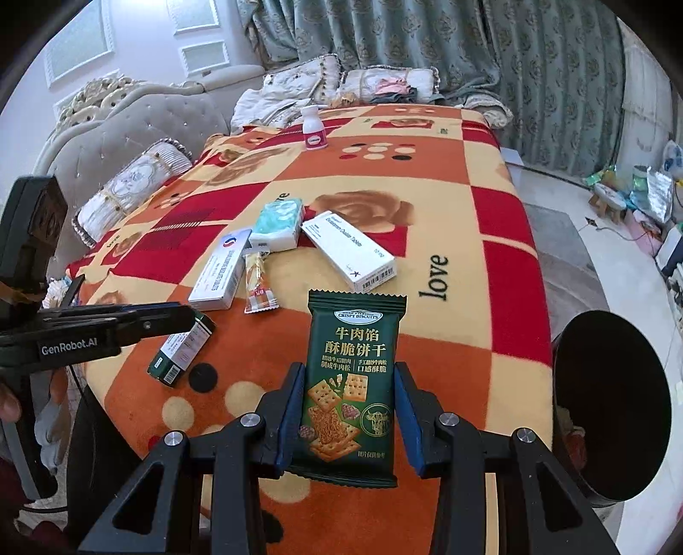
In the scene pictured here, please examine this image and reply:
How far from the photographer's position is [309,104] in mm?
1361

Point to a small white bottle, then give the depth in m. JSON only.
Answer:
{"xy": [314, 127], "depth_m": 0.474}

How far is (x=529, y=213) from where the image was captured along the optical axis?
1.015 m

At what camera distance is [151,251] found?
35.8cm

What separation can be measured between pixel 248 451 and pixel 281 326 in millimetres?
155

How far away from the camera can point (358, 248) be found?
0.754 ft

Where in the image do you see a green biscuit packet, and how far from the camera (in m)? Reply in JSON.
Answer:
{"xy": [352, 383], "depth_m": 0.108}

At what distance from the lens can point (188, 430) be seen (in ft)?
0.527

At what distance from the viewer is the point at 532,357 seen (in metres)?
0.157

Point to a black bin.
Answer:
(609, 409)

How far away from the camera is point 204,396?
0.179m

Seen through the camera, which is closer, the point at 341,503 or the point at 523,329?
the point at 341,503

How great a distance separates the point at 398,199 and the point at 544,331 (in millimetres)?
232

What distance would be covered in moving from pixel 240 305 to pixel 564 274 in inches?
43.06

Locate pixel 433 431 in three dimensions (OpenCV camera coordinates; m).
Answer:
(0.028, 0.040, 0.071)

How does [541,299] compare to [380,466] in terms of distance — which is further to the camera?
[541,299]

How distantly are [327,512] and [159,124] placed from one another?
159.4 centimetres

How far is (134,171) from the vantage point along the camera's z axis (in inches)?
29.74

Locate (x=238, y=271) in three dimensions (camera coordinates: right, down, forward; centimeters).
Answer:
(-10.8, -3.3, 25.6)
